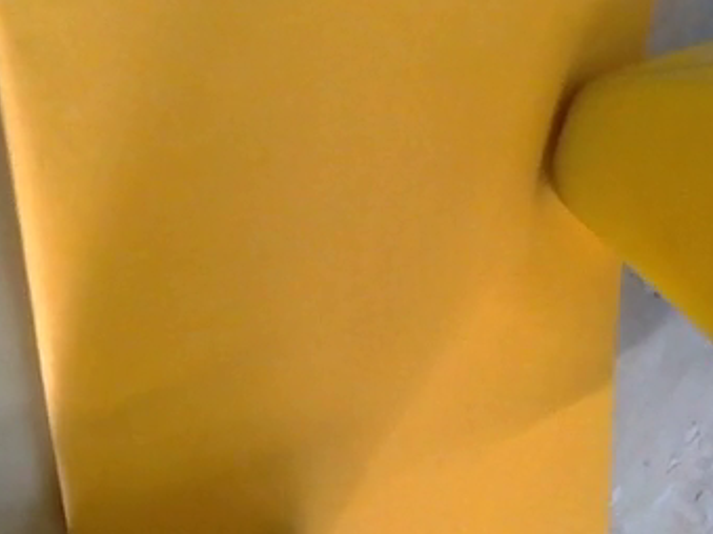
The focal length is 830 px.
lens-to-spot at pixel (709, 465) distance - 24.8 centimetres
dist the spot at pixel (528, 497) to the spot at pixel (188, 276) - 9.5 centimetres
the spot at pixel (709, 465) to the spot at pixel (606, 268) straight line - 14.2 centimetres
distant one of the spot at pixel (528, 497), the spot at pixel (501, 156) - the spot at pixel (528, 497)
dist the spot at pixel (501, 156) to the spot at pixel (367, 299) - 2.6 centimetres
the spot at pixel (188, 276) z-depth - 6.8 centimetres
closer to viewer the spot at pixel (606, 268) vs the spot at pixel (213, 125) - the spot at pixel (213, 125)
